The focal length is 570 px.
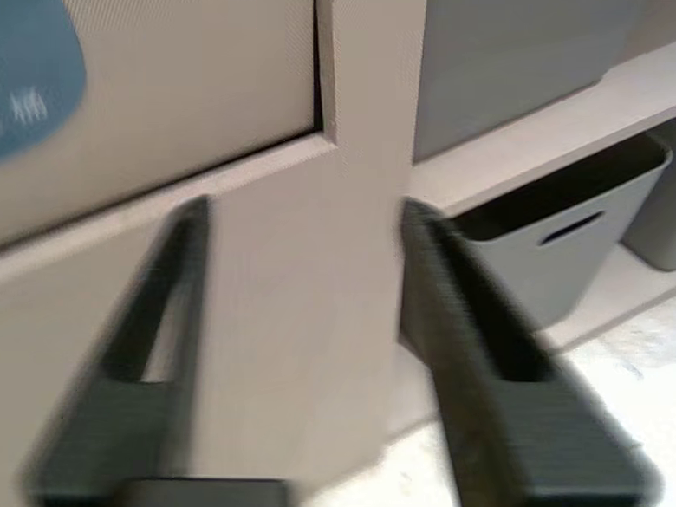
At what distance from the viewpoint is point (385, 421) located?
0.636 metres

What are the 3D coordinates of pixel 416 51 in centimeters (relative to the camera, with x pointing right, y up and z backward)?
(3.9, 10.3, -29.3)

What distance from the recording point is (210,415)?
0.439 metres

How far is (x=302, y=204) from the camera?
33.0 cm

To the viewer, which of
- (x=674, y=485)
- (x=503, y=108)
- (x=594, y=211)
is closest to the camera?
(x=503, y=108)

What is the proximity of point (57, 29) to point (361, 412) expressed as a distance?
0.474 meters

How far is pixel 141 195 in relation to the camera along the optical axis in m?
0.288

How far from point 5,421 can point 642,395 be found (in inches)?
30.64

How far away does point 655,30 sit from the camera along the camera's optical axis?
567mm

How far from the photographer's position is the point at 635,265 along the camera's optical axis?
2.914ft

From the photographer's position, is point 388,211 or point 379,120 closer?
point 379,120

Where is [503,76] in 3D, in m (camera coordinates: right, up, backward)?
(0.121, 0.133, -0.438)

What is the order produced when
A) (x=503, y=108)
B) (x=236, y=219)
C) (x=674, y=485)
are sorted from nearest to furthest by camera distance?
(x=236, y=219), (x=503, y=108), (x=674, y=485)

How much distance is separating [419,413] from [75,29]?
66.1cm

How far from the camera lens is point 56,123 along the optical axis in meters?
0.231

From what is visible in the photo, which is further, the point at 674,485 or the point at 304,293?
the point at 674,485

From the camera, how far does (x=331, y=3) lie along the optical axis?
0.811 ft

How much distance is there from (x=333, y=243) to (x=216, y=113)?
0.421ft

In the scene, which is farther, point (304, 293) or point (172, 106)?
point (304, 293)

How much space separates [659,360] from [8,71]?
34.56 inches

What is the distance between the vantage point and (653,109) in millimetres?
501

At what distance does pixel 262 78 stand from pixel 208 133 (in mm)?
39

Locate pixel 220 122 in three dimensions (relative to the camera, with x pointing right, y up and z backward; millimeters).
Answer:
(-60, 66, -278)
